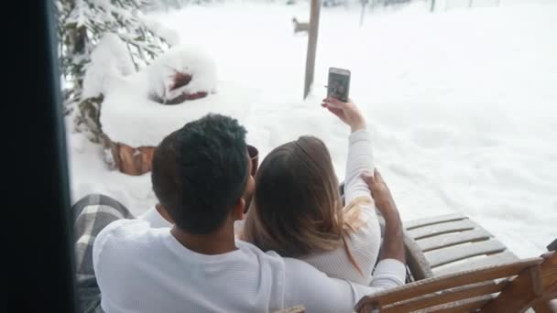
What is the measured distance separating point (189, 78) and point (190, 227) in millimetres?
2000

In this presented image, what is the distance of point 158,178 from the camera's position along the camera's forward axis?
0.83 metres

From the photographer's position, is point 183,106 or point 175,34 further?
point 175,34

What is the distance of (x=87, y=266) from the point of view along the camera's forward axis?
1.29 m

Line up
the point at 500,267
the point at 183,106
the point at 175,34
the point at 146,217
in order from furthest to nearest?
the point at 175,34, the point at 183,106, the point at 146,217, the point at 500,267

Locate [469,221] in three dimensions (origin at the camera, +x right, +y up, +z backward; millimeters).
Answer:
(742, -251, -1773)

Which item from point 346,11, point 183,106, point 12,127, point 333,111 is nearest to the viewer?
point 12,127

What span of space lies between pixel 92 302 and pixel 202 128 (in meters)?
0.68

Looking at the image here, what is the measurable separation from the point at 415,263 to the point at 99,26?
246 centimetres

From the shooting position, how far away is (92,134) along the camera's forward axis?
2971 millimetres

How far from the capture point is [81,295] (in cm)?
122

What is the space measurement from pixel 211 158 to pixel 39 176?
500 mm

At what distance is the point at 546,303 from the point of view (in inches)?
41.1

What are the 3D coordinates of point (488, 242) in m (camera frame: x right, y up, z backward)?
(0.76, -0.31, -1.64)

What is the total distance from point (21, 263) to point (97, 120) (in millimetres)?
2809

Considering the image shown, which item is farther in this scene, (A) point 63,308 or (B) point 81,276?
(B) point 81,276

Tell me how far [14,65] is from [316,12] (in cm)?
344

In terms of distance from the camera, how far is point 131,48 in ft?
10.7

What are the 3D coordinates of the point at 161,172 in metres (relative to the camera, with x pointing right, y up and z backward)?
(-0.21, -0.03, -0.82)

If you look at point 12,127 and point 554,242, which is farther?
point 554,242

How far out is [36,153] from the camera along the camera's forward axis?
0.30 m

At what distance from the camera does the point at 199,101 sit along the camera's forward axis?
2.69 m

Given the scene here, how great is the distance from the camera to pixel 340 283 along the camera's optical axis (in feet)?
3.01
